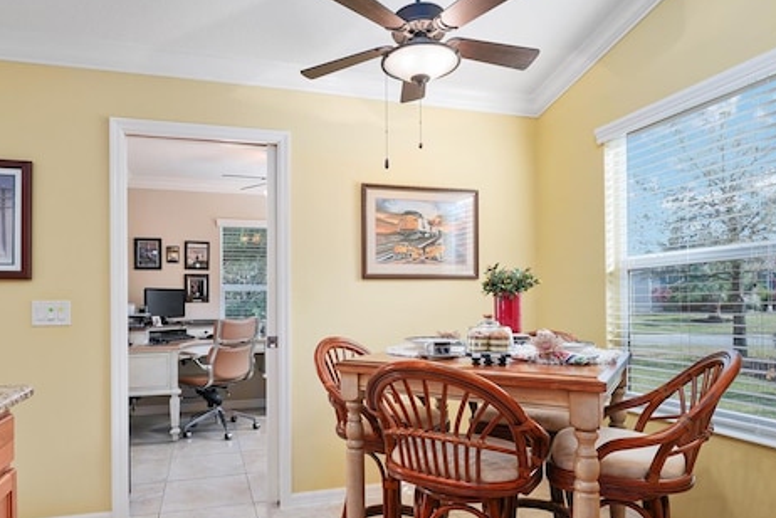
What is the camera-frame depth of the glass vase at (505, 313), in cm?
211.9
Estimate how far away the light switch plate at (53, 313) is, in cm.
251.1
